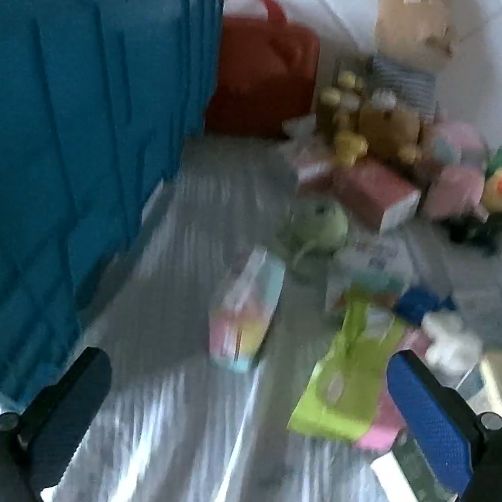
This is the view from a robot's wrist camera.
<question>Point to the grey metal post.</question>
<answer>Can't see any grey metal post.</answer>
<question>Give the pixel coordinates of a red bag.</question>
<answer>(264,63)</answer>
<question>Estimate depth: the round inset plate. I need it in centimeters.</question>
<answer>Can't see any round inset plate.</answer>
